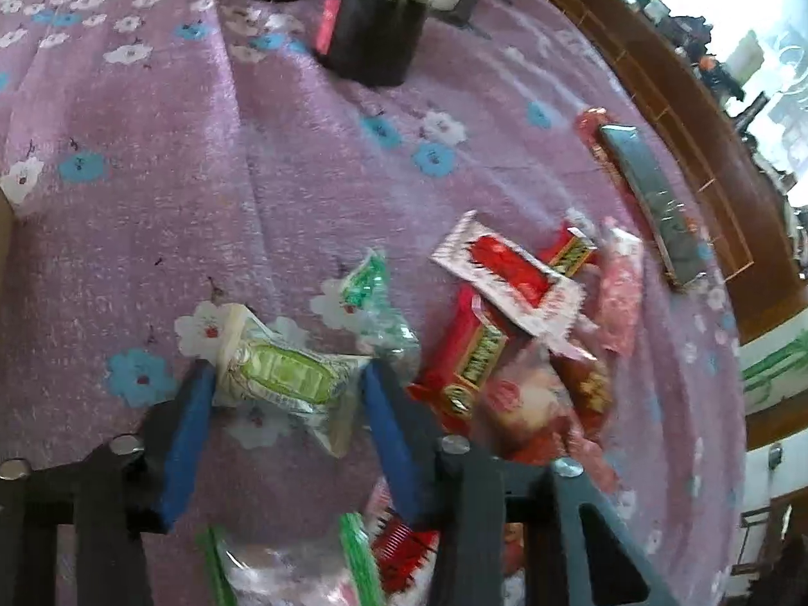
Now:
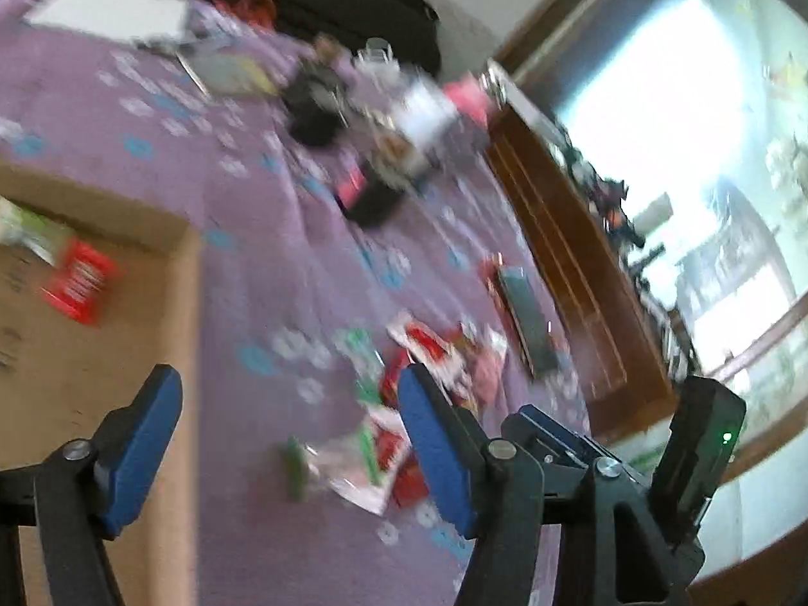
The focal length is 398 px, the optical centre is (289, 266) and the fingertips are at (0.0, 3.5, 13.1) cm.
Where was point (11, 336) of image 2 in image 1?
out of view
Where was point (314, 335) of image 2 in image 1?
[268, 303]
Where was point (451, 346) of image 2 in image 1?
[557, 270]
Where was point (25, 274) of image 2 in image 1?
out of view
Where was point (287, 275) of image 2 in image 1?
[209, 200]
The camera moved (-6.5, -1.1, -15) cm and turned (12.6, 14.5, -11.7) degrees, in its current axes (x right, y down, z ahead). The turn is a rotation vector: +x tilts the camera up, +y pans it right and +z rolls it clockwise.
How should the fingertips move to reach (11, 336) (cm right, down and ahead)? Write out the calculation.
In image 1: out of view, so can't triangulate
Estimated depth ≈ 16.8 cm
Right of the camera ≈ -14.5 cm
Down from the camera ≈ 3.6 cm
Offset = (right, down, depth) - fingertips = (-14.5, 3.6, 16.8) - (0.0, 3.5, 13.1) = (-14.5, 0.1, 3.7) cm
Between the fingers? no
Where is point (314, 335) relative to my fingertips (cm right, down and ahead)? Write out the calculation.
In image 1: (268, 303)
Lens distortion: small
With the camera's turn undone = (268, 303) rotated by (-12.6, -14.5, 11.7) degrees = (143, 382)
Disparity in x = 143 - 314 = -171 px
Pixels from centre = 143 - 289 = -146 px
Depth = (focal length · move right - pixels from centre · move ahead) / disparity = (398 · (-6.5) - (-146) · (-15)) / (-171) = (-2587 - 2190) / (-171) = -4777 / (-171) = 27.9 cm
Right of the camera = (x - centre x) · depth / focal length = (314 - 289) · 27.9 / 398 = 1.8 cm
Down from the camera = (y - centre y) · depth / focal length = (335 - 266) · 27.9 / 398 = 4.8 cm
Offset = (right, down, depth) - fingertips = (1.8, 4.8, 27.9) - (0.0, 3.5, 13.1) = (1.8, 1.3, 14.8) cm
Between the fingers? no
